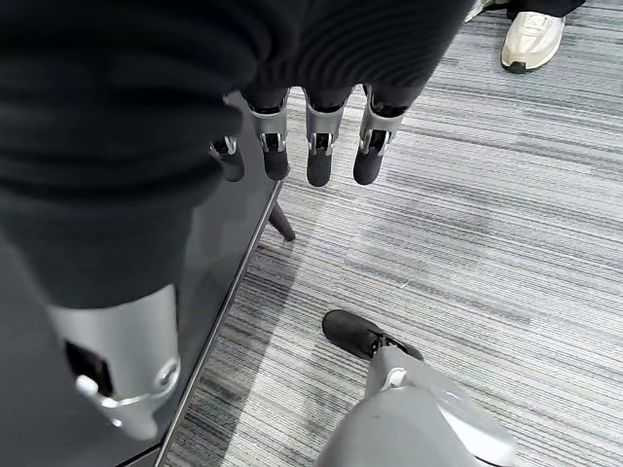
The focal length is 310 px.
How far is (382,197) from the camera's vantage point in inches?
24.43

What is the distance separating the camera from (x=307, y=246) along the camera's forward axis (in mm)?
626

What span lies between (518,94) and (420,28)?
0.74 meters

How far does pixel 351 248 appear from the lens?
60.3 cm

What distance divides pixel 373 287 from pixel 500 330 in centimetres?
21.5

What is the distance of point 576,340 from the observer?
0.48m

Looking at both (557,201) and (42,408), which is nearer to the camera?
(42,408)

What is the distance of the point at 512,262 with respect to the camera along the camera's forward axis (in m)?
0.54

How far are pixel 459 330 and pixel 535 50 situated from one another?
1.870 ft

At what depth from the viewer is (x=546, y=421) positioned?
463 mm

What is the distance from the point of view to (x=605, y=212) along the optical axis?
20.65 inches

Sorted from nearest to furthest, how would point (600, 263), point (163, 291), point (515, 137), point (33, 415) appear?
point (163, 291)
point (33, 415)
point (600, 263)
point (515, 137)

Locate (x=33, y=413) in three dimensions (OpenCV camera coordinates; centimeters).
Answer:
(-16.6, 10.4, 19.1)

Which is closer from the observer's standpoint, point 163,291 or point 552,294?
point 163,291

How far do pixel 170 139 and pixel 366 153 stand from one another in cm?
11.3

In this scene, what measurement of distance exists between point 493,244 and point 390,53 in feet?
1.90

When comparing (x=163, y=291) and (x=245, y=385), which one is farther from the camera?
(x=245, y=385)

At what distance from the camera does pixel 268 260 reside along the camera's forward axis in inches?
25.05

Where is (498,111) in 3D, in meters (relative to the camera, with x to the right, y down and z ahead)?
(0.411, -0.281, 0.620)

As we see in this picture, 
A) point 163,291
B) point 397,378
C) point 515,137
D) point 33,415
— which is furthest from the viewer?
point 515,137

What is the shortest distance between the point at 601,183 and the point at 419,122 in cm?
34.1

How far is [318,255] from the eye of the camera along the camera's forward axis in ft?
2.02

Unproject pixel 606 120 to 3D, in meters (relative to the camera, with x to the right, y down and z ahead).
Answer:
(0.589, -0.246, 0.567)
